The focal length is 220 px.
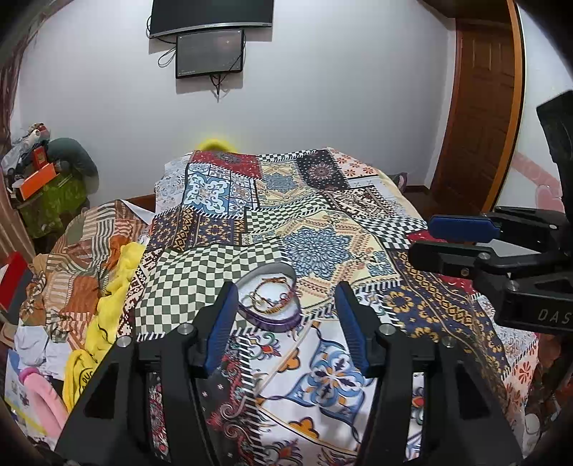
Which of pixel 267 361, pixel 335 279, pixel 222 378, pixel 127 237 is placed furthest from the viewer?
pixel 127 237

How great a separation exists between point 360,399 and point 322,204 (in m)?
0.424

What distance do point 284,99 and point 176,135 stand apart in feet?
2.419

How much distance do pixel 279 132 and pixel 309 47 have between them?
0.645m

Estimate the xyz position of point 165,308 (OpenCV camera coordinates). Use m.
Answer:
(-0.183, 0.117, 0.282)

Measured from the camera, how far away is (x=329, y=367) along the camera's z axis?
20.5cm

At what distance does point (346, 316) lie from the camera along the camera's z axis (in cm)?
9.8

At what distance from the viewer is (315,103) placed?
130.7 centimetres

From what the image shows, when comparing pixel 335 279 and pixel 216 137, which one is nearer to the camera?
pixel 335 279

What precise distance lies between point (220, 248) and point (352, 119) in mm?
1481

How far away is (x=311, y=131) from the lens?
1.428 metres

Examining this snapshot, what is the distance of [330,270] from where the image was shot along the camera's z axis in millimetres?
355

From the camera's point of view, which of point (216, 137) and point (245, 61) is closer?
point (245, 61)

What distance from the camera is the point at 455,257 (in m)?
0.093

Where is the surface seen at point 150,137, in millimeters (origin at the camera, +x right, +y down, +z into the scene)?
(-880, -600, 1128)

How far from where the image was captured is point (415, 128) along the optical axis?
1.595 metres

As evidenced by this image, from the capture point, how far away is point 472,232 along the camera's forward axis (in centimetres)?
11.7

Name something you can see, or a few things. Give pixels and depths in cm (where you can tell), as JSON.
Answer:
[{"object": "patterned bedspread", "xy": [322, 376], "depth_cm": 19.9}, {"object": "yellow garment", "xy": [115, 298], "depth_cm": 31.0}, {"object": "heart-shaped jewelry box", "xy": [276, 324], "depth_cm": 27.6}, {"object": "wooden door", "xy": [484, 108]}]
